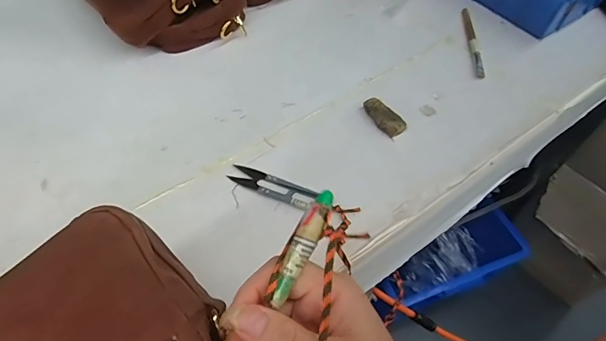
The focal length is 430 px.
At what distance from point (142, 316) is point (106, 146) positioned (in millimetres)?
264

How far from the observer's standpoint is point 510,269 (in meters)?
1.227

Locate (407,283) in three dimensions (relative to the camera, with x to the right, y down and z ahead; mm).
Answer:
(275, 299, 1117)

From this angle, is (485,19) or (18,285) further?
(485,19)

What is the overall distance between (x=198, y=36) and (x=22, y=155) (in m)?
0.231

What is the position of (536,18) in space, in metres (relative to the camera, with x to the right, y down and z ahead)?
(0.288, -0.186, 0.536)

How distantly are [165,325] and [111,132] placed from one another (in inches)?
11.08

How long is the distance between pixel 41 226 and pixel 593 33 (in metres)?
0.683

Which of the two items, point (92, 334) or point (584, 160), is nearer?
point (92, 334)

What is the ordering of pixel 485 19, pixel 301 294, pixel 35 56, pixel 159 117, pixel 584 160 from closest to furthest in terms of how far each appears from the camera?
pixel 301 294
pixel 159 117
pixel 35 56
pixel 485 19
pixel 584 160

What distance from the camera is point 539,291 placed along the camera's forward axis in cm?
122.8

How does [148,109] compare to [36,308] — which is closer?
[36,308]

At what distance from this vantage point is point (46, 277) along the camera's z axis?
197 mm

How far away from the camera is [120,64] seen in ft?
1.589

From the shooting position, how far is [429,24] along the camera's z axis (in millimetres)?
560

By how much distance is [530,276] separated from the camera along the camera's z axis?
1.210 metres

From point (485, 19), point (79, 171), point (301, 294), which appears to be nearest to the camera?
point (301, 294)

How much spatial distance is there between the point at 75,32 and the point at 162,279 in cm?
42.0

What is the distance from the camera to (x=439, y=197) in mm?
395

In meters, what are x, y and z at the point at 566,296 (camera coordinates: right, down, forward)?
(0.710, 0.340, 1.148)

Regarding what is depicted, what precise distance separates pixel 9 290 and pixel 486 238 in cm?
110.3

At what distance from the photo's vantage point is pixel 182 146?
0.426 meters

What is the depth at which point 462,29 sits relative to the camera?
1.828ft
